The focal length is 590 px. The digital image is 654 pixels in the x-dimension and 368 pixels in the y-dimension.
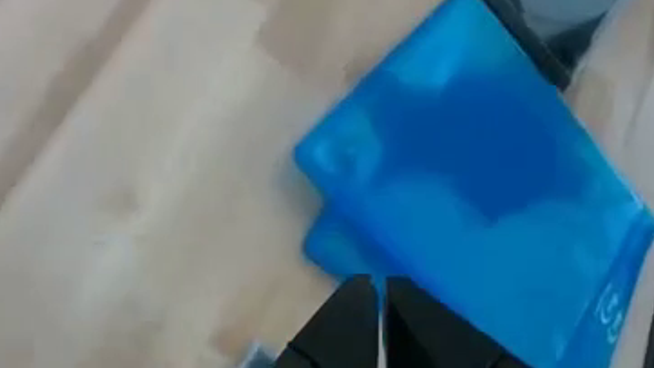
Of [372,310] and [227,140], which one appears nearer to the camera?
[372,310]

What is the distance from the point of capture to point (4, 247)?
7.91 inches

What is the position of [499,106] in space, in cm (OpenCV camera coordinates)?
(8.3, -3.8, 28.4)

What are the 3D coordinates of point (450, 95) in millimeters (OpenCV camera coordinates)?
(57, -41, 271)

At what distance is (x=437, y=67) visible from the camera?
271mm

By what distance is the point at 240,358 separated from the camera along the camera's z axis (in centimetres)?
22.8

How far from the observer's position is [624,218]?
309 millimetres

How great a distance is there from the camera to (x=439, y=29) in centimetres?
27.7

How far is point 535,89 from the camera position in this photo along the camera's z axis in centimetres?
30.0

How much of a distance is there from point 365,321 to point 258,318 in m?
0.16

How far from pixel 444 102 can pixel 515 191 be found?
54 mm

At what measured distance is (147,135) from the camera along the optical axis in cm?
23.2

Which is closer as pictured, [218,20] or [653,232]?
[218,20]

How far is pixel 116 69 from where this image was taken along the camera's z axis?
23.2 centimetres

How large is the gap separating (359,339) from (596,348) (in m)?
0.25

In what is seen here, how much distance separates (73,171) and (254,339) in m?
0.09

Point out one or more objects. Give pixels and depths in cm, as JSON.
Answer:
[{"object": "blue case", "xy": [471, 194], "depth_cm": 26.4}]

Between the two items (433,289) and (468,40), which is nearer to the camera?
(433,289)
